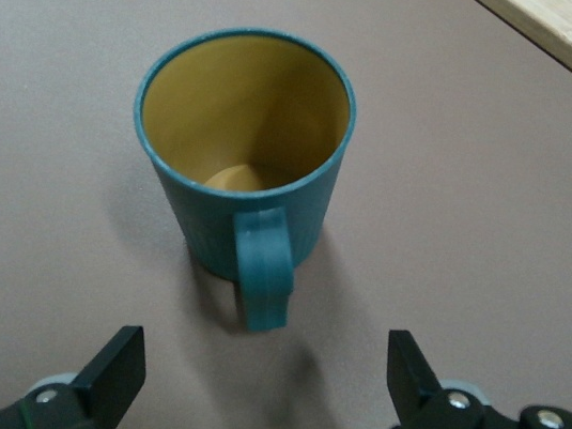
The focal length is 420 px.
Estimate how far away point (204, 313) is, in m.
0.206
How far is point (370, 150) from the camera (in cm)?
26.5
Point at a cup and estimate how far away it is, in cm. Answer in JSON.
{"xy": [245, 110], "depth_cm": 21.0}
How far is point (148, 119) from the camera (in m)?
0.157
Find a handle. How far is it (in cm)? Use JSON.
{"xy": [262, 238], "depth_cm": 13.6}
